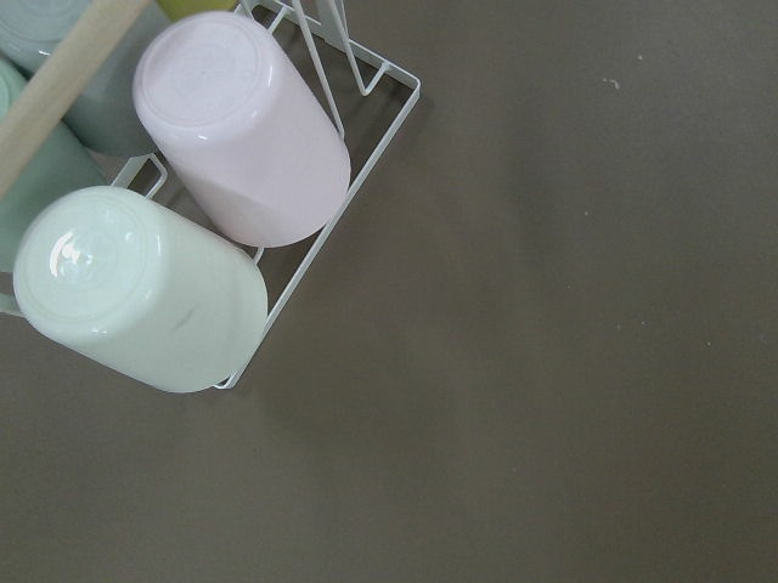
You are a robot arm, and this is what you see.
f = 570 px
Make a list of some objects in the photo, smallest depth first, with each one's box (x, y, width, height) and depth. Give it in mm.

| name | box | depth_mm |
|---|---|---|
| white cup | [13, 187, 254, 205] | 183 |
| pale pink cup | [134, 12, 216, 235] | 199 |
| green cup | [0, 60, 106, 212] | 232 |

